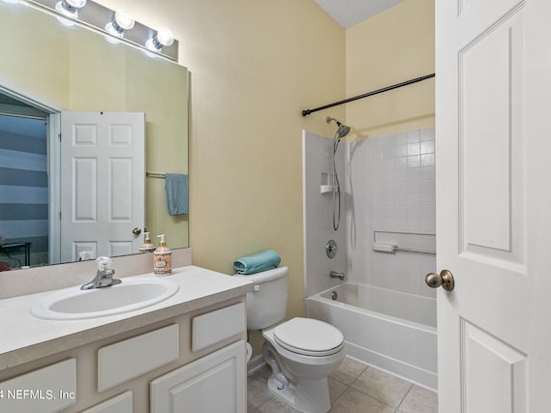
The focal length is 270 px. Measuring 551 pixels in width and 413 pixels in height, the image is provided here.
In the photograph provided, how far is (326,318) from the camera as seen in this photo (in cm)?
221

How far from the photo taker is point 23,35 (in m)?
1.05

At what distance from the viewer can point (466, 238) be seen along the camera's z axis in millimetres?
749

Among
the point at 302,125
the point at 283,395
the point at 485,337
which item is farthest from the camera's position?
the point at 302,125

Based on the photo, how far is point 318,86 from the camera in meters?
2.45

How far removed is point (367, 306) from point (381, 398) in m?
0.96

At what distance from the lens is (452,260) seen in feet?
2.62

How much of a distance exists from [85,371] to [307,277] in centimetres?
173

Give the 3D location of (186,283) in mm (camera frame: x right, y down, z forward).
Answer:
(-377, 328, 1150)

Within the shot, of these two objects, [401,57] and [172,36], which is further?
[401,57]

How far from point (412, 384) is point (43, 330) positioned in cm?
201

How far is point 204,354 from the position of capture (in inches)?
39.9

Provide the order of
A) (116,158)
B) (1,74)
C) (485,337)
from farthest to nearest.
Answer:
1. (116,158)
2. (1,74)
3. (485,337)

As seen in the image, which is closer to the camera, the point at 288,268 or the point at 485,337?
the point at 485,337

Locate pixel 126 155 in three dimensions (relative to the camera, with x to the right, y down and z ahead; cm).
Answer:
(-73, -25, 133)

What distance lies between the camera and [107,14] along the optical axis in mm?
1255

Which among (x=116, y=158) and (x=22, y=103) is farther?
(x=116, y=158)

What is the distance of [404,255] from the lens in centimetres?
241

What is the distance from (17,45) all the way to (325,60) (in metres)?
2.23

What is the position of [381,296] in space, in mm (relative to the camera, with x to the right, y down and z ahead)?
(982, 835, 2501)

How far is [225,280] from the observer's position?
118 cm

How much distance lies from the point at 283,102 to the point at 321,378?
1890 mm

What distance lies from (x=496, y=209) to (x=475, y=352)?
39 cm
